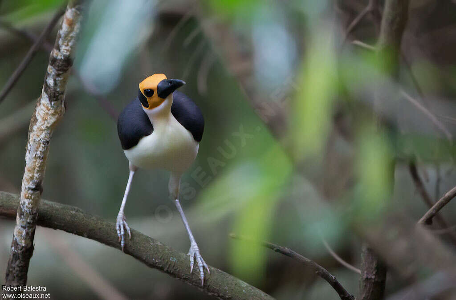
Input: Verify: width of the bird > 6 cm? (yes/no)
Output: yes
